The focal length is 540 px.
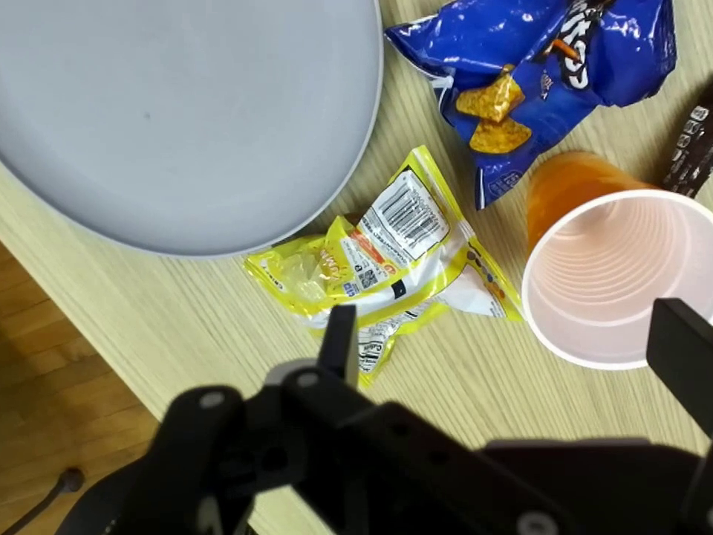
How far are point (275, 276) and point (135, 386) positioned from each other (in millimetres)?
194

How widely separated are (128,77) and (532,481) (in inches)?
13.33

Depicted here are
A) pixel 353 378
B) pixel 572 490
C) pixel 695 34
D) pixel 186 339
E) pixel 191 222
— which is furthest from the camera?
pixel 186 339

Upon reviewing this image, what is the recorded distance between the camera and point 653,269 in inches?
10.81

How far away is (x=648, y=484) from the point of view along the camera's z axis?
0.083 metres

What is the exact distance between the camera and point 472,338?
1.295 feet

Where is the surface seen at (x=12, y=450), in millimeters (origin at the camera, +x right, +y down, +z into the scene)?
(-1131, 607, 1904)

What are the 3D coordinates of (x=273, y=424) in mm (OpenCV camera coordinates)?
(-17, 32, 113)

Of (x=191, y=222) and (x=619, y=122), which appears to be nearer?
(x=619, y=122)

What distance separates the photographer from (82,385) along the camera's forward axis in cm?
172.2

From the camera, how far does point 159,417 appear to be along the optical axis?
0.479 meters

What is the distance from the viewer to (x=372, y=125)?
0.317 meters

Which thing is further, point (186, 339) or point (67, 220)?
point (186, 339)

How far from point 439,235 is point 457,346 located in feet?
0.421

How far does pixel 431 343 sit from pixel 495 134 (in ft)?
0.592

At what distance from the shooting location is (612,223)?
321mm

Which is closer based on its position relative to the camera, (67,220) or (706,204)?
(706,204)

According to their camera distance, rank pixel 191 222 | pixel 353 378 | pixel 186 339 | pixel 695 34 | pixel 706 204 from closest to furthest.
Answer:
pixel 353 378 < pixel 695 34 < pixel 706 204 < pixel 191 222 < pixel 186 339

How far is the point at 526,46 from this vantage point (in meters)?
0.253

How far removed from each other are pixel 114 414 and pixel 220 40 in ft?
5.558

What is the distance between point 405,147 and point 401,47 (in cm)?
7.6

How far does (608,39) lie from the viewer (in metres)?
0.253

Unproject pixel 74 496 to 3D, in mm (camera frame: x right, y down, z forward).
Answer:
(-960, 787, 1954)
